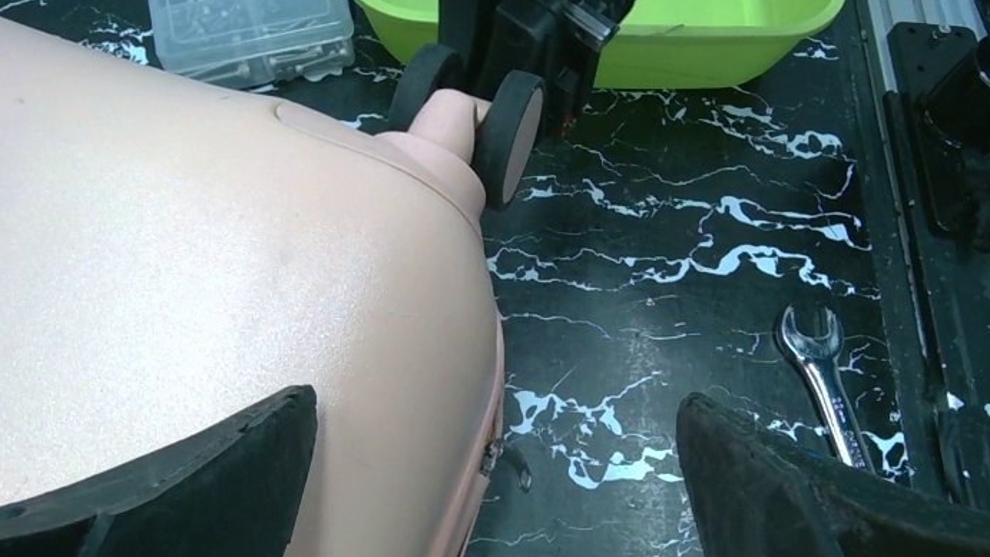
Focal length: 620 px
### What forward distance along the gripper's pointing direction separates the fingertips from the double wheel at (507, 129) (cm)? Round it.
The double wheel at (507, 129) lies ahead of the gripper tips, along the gripper axis, by 12 centimetres.

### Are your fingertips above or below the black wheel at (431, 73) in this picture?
The fingertips appear below the black wheel at (431, 73) in the picture.

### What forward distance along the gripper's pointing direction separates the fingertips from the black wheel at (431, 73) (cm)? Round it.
The black wheel at (431, 73) lies ahead of the gripper tips, along the gripper axis, by 14 centimetres.

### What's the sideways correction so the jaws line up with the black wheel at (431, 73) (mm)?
The left-right offset of the black wheel at (431, 73) with respect to the end effector is 24 millimetres to the left.

